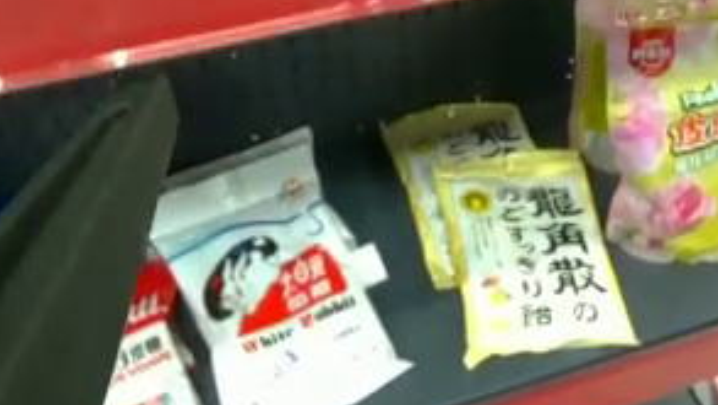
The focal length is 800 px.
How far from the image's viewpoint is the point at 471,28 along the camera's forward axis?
0.712m

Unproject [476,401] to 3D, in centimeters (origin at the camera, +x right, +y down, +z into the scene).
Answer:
(8.7, 14.3, 58.8)

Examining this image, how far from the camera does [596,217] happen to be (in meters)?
0.666

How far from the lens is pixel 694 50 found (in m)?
0.552

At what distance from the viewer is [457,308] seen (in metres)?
0.635

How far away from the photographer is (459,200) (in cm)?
67.0

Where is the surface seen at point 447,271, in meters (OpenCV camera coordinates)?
(0.073, 0.055, 0.649)

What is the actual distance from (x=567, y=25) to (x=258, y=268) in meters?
0.369

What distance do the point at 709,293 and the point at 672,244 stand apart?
4.8 centimetres

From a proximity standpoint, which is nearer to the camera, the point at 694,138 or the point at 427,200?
the point at 694,138

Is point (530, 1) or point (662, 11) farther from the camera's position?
point (530, 1)

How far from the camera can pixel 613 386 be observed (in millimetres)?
609

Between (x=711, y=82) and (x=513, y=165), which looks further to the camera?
(x=513, y=165)

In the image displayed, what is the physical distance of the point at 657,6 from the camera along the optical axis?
59.2cm

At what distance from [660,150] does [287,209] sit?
0.957 feet

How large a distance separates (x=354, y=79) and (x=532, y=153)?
17.3 cm

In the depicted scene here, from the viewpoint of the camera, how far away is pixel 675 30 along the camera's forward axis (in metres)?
0.550

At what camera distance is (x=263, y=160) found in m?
0.661

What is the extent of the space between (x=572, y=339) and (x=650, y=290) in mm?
88

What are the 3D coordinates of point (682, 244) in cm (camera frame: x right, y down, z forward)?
(26.0, 3.4, 62.8)

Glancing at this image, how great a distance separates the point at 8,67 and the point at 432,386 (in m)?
0.410
